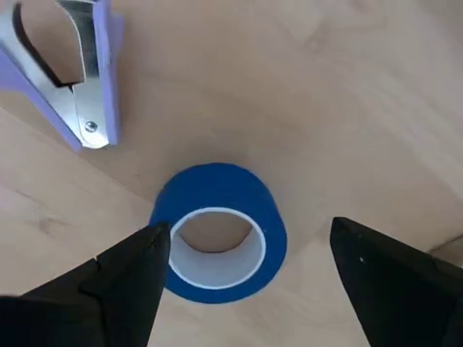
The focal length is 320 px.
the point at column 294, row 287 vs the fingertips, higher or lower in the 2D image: Lower
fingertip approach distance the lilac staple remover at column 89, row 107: 0.024 m
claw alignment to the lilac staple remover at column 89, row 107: Left 0.060 m; up 0.039 m
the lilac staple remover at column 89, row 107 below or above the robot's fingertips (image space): Above
